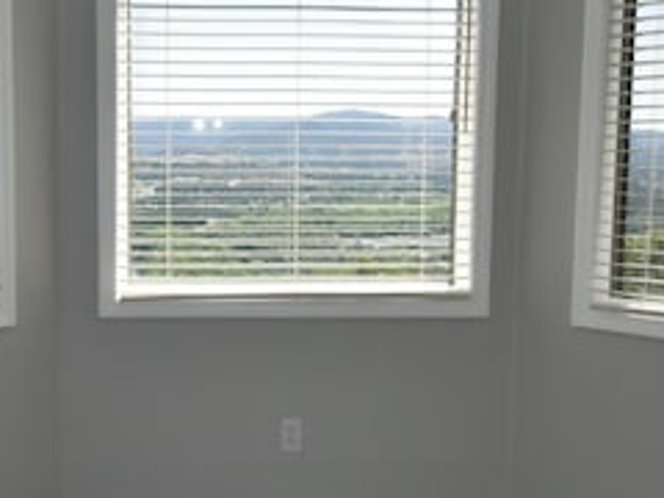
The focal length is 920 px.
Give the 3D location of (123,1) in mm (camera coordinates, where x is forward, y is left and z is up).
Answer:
(3080, 717, 844)

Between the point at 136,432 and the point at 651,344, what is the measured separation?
1.79 metres

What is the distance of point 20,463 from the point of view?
121 inches

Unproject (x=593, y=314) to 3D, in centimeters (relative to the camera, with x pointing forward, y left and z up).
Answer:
(320, -88, -22)

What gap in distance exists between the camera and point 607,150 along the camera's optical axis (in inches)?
124

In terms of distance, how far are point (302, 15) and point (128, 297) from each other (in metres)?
1.15

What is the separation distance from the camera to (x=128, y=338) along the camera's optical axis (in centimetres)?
320

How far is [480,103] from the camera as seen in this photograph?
3.25 metres

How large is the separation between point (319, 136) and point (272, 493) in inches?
51.3

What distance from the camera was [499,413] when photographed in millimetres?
3409

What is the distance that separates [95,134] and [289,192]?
700 millimetres

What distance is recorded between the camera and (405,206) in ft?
10.8

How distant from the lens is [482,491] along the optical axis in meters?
3.43

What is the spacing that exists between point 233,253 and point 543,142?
115 centimetres

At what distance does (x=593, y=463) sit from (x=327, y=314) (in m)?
1.05

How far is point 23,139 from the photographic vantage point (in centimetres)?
298

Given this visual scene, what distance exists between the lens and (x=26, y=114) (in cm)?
298

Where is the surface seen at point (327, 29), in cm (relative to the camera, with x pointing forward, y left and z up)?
(317, 2, 76)
